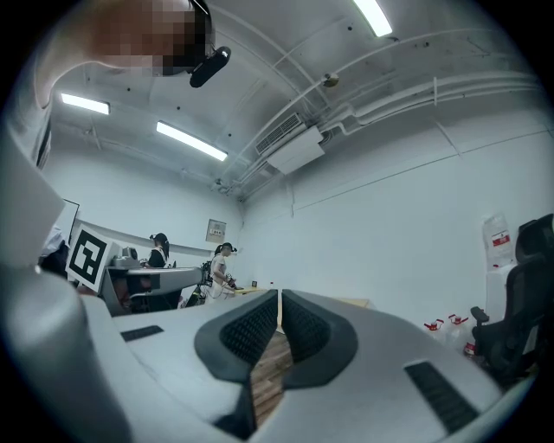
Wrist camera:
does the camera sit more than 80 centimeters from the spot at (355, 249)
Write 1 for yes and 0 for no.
1
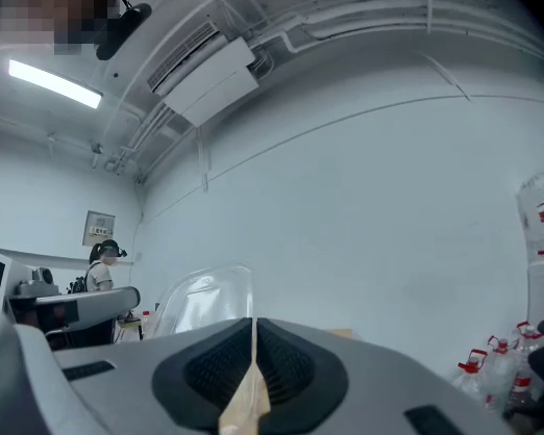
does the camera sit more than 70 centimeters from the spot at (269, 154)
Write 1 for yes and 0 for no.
1
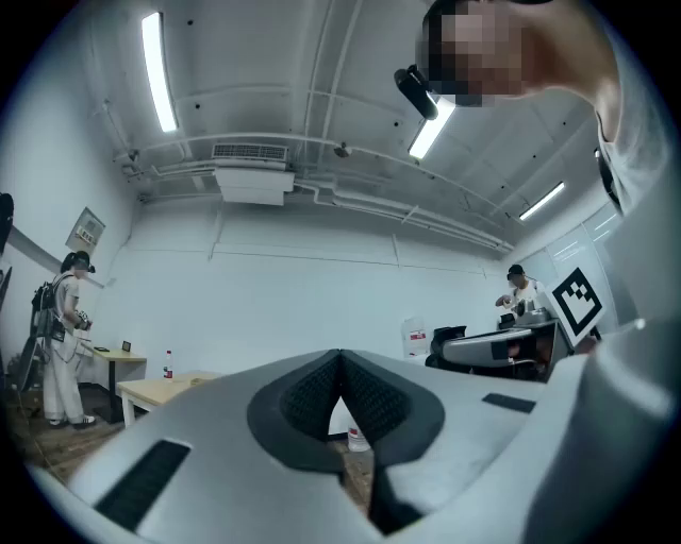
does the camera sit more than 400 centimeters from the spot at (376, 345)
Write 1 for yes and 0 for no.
0
